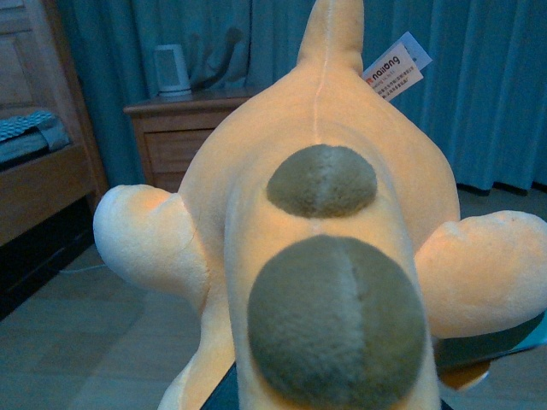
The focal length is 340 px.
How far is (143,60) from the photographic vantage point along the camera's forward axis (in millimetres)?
1157

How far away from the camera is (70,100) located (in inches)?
43.71

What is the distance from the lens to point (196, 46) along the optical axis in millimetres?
1133

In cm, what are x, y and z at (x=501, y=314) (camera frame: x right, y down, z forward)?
(6.8, 3.2, 10.0)

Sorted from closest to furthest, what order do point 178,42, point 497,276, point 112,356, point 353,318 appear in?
point 353,318, point 497,276, point 112,356, point 178,42

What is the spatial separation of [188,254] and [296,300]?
72 mm

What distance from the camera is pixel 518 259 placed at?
0.102m

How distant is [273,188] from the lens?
69 mm

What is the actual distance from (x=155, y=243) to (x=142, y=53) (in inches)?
48.29

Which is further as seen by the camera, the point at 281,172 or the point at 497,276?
the point at 497,276

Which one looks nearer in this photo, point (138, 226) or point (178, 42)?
point (138, 226)

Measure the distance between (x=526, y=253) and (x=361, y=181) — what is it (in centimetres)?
7.4

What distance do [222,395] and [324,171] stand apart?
0.169 ft

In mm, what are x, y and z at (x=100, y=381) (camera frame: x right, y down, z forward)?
(-381, 380, 740)

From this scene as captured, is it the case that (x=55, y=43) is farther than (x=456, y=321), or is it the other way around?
(x=55, y=43)

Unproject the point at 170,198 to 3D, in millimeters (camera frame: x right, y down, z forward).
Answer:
(-41, -4, 135)

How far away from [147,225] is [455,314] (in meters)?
0.109

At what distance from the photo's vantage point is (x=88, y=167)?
119.2 centimetres

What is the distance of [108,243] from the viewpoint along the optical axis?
0.421 feet

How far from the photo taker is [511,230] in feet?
0.353

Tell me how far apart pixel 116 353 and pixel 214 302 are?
2.786ft

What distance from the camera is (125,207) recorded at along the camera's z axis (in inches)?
5.25

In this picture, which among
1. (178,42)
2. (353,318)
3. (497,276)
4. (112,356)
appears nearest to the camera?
(353,318)
